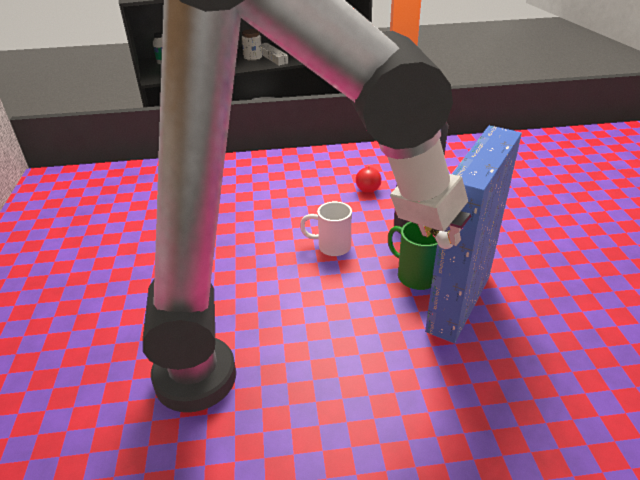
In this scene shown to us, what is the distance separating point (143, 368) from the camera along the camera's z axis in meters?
0.86

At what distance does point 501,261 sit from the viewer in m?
1.05

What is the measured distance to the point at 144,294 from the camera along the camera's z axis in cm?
100.2

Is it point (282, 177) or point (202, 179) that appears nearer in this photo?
point (202, 179)

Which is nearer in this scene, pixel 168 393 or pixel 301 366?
pixel 168 393

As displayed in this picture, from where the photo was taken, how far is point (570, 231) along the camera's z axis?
112.4cm

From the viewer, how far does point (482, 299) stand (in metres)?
0.97

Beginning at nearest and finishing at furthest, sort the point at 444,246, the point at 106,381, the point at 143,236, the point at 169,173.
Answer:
1. the point at 169,173
2. the point at 444,246
3. the point at 106,381
4. the point at 143,236

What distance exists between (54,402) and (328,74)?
2.101ft

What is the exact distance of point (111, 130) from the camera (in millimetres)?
1409

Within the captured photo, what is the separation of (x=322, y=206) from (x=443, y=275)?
32.8 centimetres

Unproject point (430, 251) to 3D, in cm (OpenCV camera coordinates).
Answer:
(19.2, 2.0, 94.0)

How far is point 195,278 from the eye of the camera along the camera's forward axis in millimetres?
680

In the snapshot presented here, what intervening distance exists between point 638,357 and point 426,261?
0.36 m

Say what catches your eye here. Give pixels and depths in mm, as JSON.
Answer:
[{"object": "box", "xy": [477, 237], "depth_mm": 772}]

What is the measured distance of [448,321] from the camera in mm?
870

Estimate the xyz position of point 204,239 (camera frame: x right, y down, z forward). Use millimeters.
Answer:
(-139, -1, 652)

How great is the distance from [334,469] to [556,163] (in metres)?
0.98
